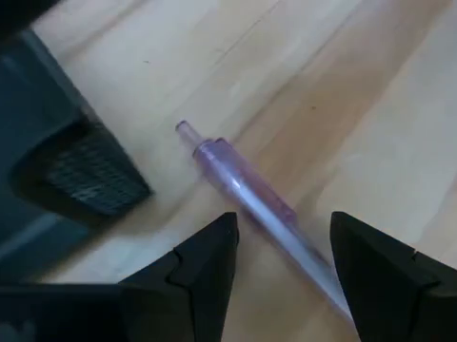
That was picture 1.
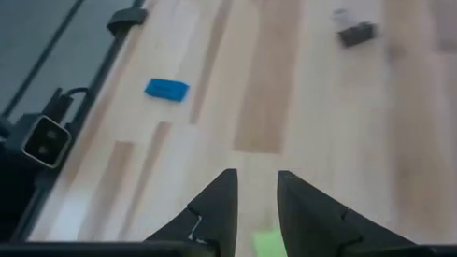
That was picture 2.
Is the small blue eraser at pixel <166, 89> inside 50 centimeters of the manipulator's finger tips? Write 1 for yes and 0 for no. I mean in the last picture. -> 1
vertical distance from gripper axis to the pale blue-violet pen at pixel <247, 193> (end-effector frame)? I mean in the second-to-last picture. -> up: 1.4 centimeters
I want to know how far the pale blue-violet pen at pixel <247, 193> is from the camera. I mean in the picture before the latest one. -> 10.4 centimeters
